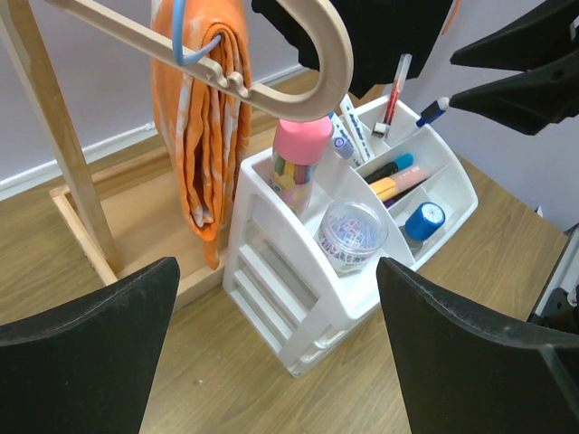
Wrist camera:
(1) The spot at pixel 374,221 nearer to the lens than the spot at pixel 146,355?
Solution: No
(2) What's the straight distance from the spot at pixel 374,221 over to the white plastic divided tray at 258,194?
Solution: Roughly 11.0 centimetres
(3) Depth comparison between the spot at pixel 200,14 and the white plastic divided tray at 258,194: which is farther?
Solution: The white plastic divided tray at 258,194
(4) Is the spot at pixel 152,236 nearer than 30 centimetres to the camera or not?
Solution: No
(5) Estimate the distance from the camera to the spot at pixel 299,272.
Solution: Roughly 33.4 centimetres
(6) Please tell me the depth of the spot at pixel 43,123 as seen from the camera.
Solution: Roughly 28.2 centimetres
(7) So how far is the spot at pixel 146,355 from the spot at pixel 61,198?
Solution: Roughly 47.3 centimetres
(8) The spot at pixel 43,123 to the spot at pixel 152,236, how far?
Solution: Roughly 28.1 centimetres
